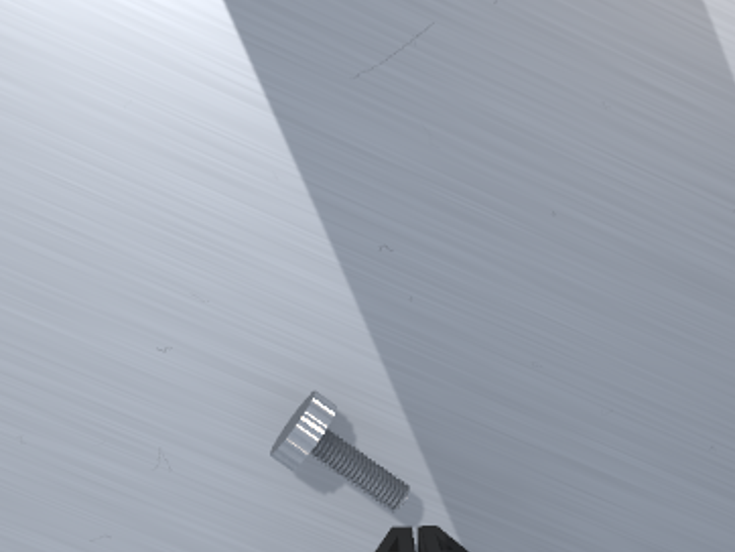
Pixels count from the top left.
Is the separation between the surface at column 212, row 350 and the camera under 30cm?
Yes.
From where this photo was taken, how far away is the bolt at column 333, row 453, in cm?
13.2cm.
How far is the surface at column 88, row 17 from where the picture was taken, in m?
0.131m.
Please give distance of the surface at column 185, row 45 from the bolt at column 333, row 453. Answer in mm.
77mm.
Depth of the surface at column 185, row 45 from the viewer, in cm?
13.2cm.
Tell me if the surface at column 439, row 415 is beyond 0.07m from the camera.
Yes.
